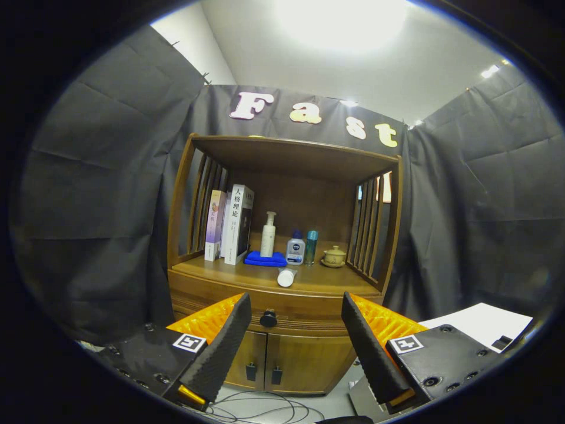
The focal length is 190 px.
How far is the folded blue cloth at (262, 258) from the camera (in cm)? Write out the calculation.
True span ≈ 13.0 cm
Opposite edges: (246, 257), (286, 260)
Apparent span = √((286 − 246)² + (260 − 257)²) = 40 px
Depth = focal length × true span / apparent span = 190 × 13.0 / 40 = 61.8 cm
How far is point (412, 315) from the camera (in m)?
0.89
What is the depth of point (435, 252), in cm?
91.1
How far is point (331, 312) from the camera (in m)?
0.39
